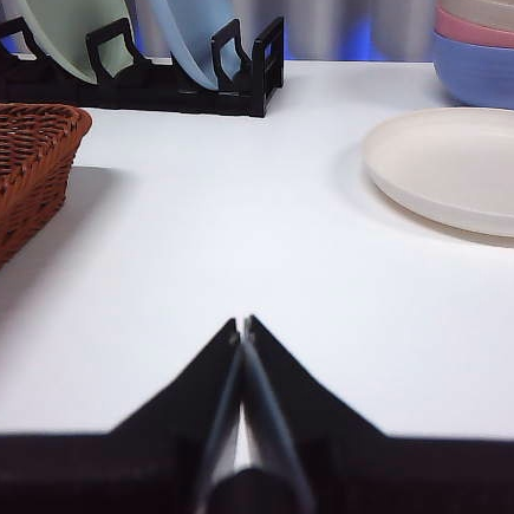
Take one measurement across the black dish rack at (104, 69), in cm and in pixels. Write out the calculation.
Actual size ~ 9.0 cm
Opposite edges: (104, 108), (105, 26)
Apparent size = sqrt((105 - 104)**2 + (108 - 26)**2) = 82 px
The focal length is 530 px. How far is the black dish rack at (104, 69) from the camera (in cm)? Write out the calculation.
Depth = focal length * actual size / apparent size = 530 * 9.0 / 82 = 58.2 cm
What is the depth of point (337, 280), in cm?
32.2
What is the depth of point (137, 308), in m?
0.30
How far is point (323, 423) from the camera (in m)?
0.08
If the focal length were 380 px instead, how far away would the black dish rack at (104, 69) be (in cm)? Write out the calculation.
Depth = focal length * actual size / apparent size = 380 * 9.0 / 82 = 41.7 cm
